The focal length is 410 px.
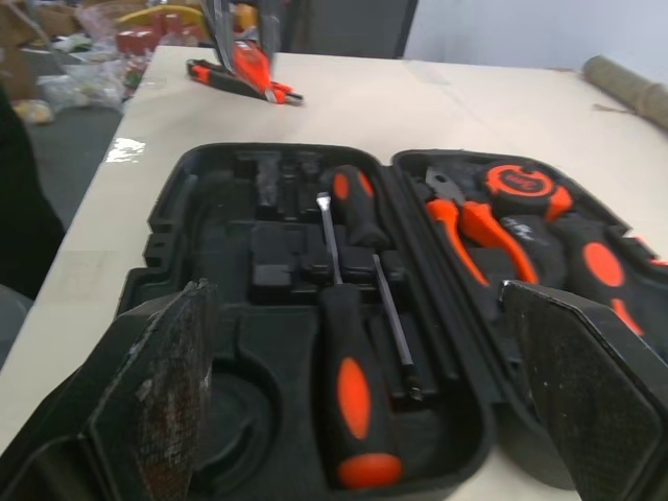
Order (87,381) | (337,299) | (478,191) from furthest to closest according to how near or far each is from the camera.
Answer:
(478,191), (337,299), (87,381)

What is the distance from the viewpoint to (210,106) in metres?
0.439

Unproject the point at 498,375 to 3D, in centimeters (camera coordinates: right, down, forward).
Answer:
(6.9, 5.1, 17.0)

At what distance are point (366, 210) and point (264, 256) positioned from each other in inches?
2.98

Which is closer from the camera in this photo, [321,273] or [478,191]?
[321,273]

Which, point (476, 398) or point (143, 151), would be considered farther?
point (143, 151)

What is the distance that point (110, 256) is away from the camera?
24.6cm

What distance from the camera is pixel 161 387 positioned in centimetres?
6.4

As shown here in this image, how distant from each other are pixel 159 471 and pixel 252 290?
14.9cm

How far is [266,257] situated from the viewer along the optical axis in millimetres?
222

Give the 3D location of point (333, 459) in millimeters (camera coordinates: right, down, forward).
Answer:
(0, 75, 148)

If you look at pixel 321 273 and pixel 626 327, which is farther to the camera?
pixel 321 273

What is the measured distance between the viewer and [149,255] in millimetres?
203

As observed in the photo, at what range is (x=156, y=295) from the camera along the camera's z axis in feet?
0.630

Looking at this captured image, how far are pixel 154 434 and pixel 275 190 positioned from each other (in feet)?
0.750

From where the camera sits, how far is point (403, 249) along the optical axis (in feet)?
0.779

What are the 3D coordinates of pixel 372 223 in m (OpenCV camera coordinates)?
(0.023, -0.017, 0.252)

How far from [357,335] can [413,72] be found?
55.0 centimetres

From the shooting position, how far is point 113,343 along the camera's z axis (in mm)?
64

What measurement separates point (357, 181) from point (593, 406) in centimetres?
23.1

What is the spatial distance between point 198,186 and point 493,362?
0.690 ft

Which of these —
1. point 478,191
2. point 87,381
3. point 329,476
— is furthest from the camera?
point 478,191

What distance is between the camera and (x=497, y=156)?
1.095 feet
